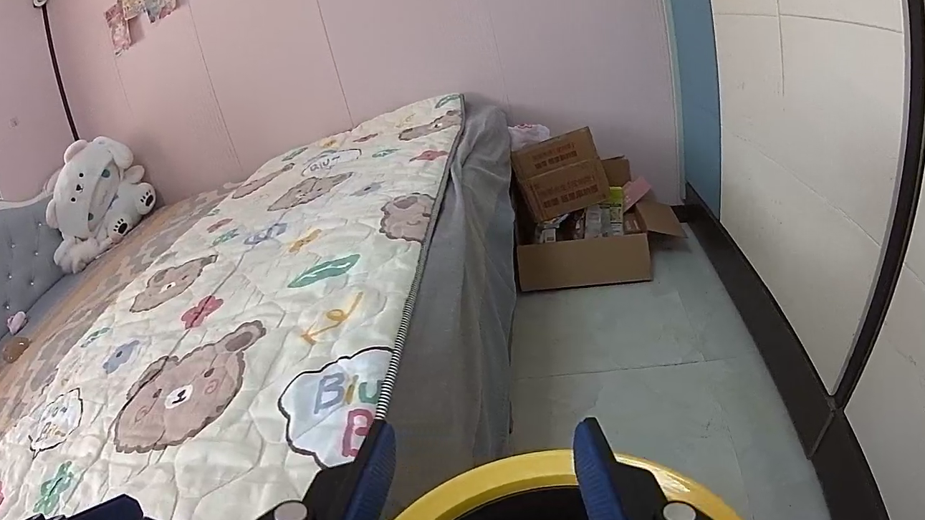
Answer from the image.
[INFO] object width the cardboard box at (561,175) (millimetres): 270
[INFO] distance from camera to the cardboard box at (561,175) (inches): 52.6
